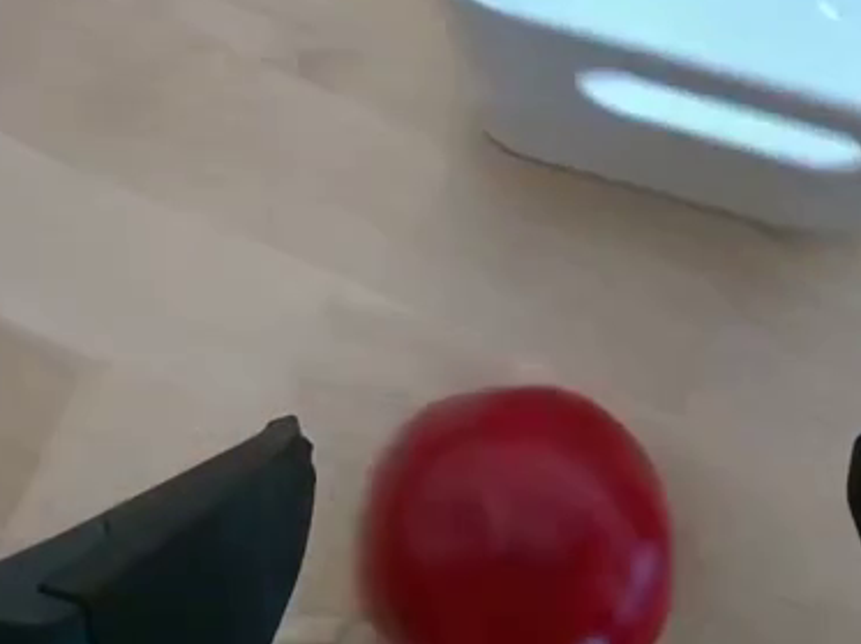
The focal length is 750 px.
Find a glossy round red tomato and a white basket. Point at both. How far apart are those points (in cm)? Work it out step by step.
Glossy round red tomato: at (515, 552), depth ≈ 14.0 cm
White basket: at (728, 38), depth ≈ 21.4 cm
Offset across the image ≈ 13.9 cm
Depth offset = 21.4 − 14.0 = 7.4 cm
Distance = √(offset across the image² + depth offset²) = √(13.9² + 7.4²) = 15.7 cm
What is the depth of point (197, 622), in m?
0.07
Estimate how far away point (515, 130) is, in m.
0.19
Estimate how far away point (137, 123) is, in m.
0.20
